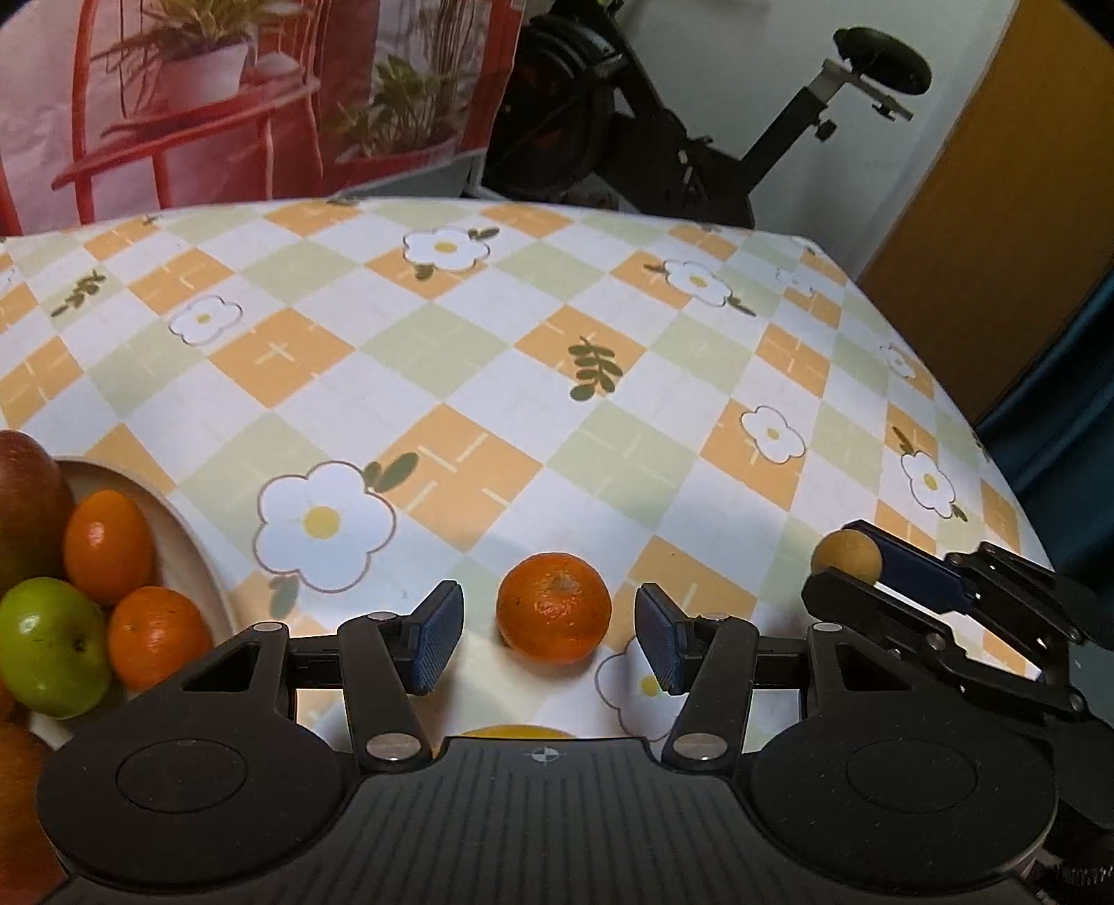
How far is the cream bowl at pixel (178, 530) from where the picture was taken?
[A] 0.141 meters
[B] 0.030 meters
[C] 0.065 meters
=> A
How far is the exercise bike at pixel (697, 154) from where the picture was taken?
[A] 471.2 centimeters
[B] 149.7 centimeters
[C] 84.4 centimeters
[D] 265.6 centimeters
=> C
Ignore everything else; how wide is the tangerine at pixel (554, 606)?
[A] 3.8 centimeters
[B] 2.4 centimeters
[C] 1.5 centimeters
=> A
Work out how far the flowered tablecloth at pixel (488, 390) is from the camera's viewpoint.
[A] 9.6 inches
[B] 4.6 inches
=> A
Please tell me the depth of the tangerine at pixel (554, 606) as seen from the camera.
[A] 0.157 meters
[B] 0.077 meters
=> A
